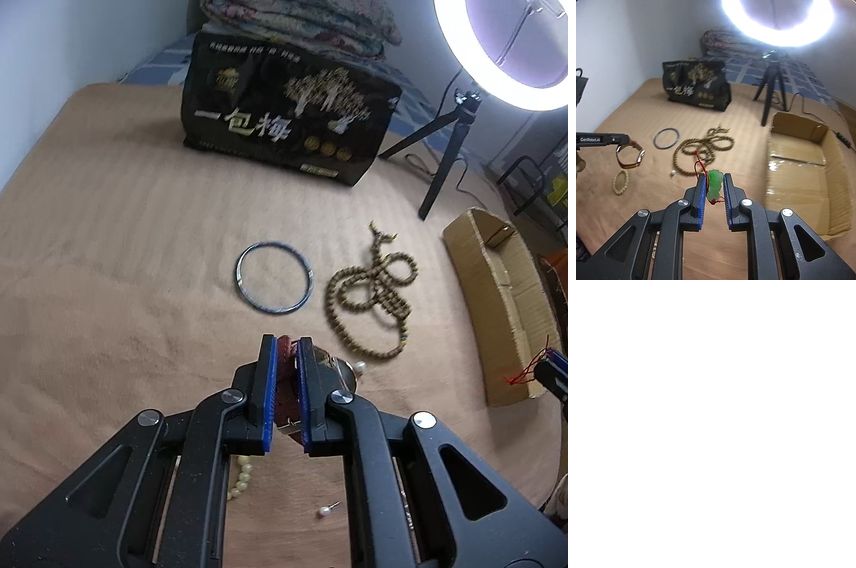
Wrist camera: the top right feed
Say whether the green jade pendant at (714,185) is located less than 47 mm from the camera that shot this. -> Nope
What's the distance between the open cardboard box at (803,172) and the watch at (630,156)? Tell me briefly. -> roughly 419 mm
Tell me the distance between the camera and the spot at pixel (639,124). Tell me briefly. -> Its depth is about 378 mm.
Say whether the spot at pixel (627,195) is located less than 100 mm from the camera that shot this. -> Nope
Q: distance between the spot at pixel (627,195) and the green jade pendant at (714,185)? Tell me briefly. -> The distance is about 234 mm.
What distance is the watch at (630,156) from the camera at? Tell me briefly. -> I'd estimate 294 mm.
Give the depth of the open cardboard box at (803,172) relative to the camera. Tell me briefly. -> It's about 234 mm away.
